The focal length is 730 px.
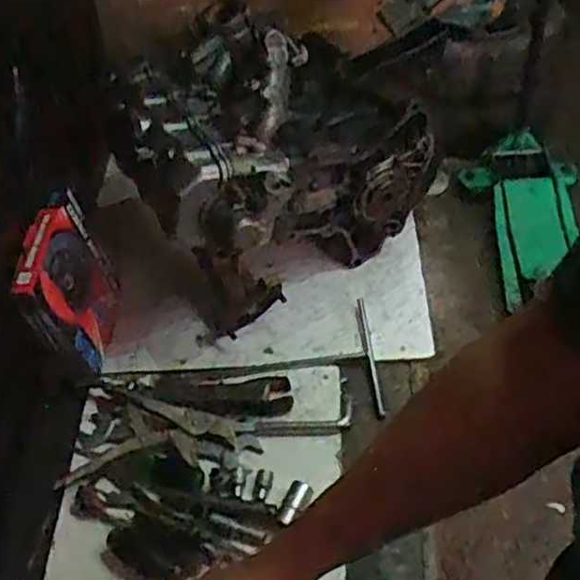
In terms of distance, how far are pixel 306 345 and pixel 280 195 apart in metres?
0.26

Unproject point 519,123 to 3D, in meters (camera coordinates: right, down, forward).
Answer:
(0.635, -0.459, 2.028)

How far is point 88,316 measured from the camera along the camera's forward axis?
39.46 inches

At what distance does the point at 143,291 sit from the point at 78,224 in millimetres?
134

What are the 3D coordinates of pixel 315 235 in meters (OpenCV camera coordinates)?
(0.037, -0.078, 1.045)

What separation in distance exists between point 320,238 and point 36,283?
396mm

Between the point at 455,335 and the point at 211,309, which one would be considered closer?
the point at 211,309

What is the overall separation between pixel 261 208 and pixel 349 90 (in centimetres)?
26.1

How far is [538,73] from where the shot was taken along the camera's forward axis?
2003 mm

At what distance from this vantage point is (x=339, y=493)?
1.854ft

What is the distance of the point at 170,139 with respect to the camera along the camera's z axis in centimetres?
92.2

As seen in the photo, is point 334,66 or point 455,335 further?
point 455,335

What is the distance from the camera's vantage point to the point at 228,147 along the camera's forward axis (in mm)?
908

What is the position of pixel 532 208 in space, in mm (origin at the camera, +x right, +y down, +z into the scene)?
(637, -215, 1932)

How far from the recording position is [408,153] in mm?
1025

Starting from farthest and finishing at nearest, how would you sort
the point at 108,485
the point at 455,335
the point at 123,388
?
the point at 455,335, the point at 123,388, the point at 108,485

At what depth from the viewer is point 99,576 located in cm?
83.5

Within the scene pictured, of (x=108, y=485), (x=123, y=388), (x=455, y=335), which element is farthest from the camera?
(x=455, y=335)

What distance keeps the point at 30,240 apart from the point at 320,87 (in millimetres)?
478

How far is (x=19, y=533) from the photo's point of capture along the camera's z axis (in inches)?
34.65

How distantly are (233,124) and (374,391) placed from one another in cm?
39.9

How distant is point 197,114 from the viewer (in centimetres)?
94.5

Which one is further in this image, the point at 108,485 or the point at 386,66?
the point at 386,66
